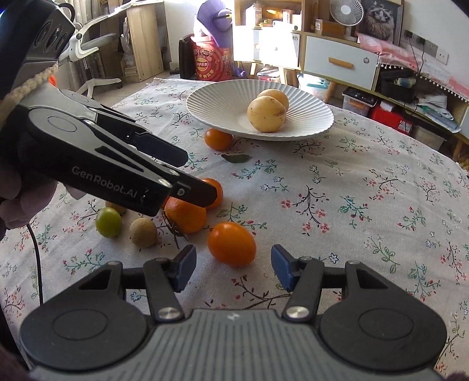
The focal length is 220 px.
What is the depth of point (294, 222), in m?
0.197
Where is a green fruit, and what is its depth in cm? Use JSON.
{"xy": [108, 221], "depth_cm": 18.4}
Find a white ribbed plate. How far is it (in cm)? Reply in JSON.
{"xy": [211, 103], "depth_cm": 31.3}
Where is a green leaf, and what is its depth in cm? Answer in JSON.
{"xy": [235, 158], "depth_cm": 26.8}
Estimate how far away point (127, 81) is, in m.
1.565
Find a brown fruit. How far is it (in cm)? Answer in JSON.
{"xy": [143, 231], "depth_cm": 17.9}
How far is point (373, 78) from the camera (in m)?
0.764
